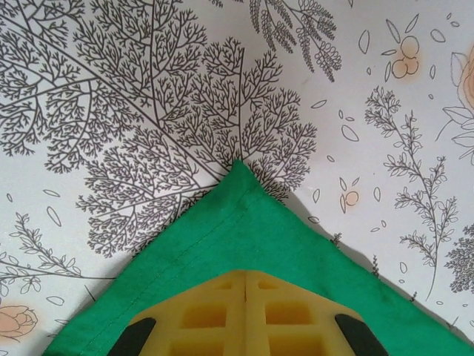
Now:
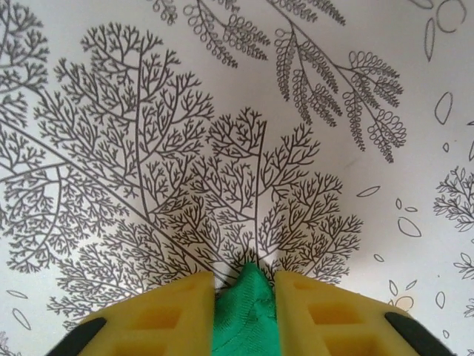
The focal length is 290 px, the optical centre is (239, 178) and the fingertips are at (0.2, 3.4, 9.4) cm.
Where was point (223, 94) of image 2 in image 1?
[213, 26]
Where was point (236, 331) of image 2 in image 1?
[229, 212]
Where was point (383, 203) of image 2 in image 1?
[330, 114]
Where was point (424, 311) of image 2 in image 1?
[366, 204]
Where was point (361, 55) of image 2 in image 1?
[306, 1]
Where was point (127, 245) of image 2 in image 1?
[142, 147]
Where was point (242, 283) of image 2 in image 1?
[231, 178]
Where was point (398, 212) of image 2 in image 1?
[340, 121]
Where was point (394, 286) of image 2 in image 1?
[343, 183]
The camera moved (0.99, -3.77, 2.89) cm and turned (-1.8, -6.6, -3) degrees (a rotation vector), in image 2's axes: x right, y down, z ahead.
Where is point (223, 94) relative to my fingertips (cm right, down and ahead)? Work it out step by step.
Same point in image 1: (213, 26)
Lens distortion: small
Without the rotation = (213, 26) rotated by (1.8, 6.6, 3) degrees = (255, 14)
Parallax in y = 14 - 94 = -80 px
Pixels from centre = 14 - 178 = -164 px
Depth = (focal length * move down - pixels from centre * move ahead) / parallax = (290 * (-3.77) - (-164) * 2.89) / (-80) = (-1093.3 - (-473.96)) / (-80) = -619.34 / (-80) = 7.7 cm
Right of the camera = (x - centre x) * depth / focal length = (223 - 239) * 7.7 / 290 = -0.4 cm
Down from the camera = (y - centre y) * depth / focal length = (94 - 178) * 7.7 / 290 = -2.2 cm
Offset = (right, down, depth) - fingertips = (-0.4, -2.2, 7.7) - (0.2, 3.4, 9.4) = (-0.6, -5.6, -1.7) cm
Between the fingers? no
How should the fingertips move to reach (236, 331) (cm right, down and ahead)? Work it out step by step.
Same point in image 1: (229, 212)
Lens distortion: small
Without the rotation = (229, 212) rotated by (1.8, 6.6, 3) degrees = (261, 203)
Parallax in y = 203 - 331 = -128 px
Pixels from centre = 203 - 178 = 25 px
Depth = (focal length * move down - pixels from centre * move ahead) / parallax = (290 * (-3.77) - 25 * 2.89) / (-128) = (-1093.3 - 72.25) / (-128) = -1165.55 / (-128) = 9.1 cm
Right of the camera = (x - centre x) * depth / focal length = (236 - 239) * 9.1 / 290 = -0.1 cm
Down from the camera = (y - centre y) * depth / focal length = (331 - 178) * 9.1 / 290 = 4.8 cm
Offset = (right, down, depth) - fingertips = (-0.1, 4.8, 9.1) - (0.2, 3.4, 9.4) = (-0.3, 1.4, -0.3) cm
Between the fingers? maybe
